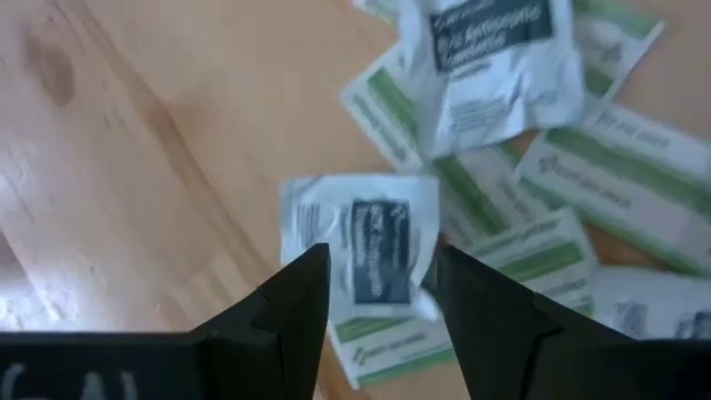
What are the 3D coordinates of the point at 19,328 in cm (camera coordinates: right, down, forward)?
(-15.1, 5.6, 15.9)

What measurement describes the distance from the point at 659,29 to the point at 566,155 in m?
0.04

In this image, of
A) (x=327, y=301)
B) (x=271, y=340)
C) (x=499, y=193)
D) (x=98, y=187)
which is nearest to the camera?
(x=271, y=340)

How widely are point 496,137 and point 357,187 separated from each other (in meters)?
0.05

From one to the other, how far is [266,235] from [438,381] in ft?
0.26

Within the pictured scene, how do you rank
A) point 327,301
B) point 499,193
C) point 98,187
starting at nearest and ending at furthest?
point 327,301 → point 499,193 → point 98,187

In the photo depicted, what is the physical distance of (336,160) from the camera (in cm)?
12.8

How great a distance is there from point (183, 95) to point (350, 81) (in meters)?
0.07

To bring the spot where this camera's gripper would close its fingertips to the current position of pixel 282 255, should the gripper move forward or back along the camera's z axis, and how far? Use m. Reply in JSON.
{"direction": "forward", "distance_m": 0.022}

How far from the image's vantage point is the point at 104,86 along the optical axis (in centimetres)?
14.9

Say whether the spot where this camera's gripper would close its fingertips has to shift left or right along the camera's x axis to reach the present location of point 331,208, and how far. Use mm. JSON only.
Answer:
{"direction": "left", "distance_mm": 19}

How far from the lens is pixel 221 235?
0.14 m

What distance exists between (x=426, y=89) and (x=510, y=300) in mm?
75

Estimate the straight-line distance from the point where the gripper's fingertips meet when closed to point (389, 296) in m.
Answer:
0.02

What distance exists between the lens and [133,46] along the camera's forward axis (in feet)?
0.48

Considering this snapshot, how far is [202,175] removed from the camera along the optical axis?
0.14m

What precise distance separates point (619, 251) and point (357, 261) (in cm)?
8.2

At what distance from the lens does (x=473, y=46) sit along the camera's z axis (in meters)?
0.12

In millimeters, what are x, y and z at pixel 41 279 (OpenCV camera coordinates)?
(-139, 33, 156)

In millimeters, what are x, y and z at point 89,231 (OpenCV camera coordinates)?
(-114, 12, 151)

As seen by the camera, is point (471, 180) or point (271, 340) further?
point (471, 180)

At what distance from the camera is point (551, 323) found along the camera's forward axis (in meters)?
0.06

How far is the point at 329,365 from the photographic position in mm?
130

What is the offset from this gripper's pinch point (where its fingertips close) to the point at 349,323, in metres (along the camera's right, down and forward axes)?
(-0.013, 0.024, 0.018)

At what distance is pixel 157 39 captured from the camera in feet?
0.47

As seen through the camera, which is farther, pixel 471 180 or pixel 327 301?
pixel 471 180

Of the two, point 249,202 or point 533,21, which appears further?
point 249,202
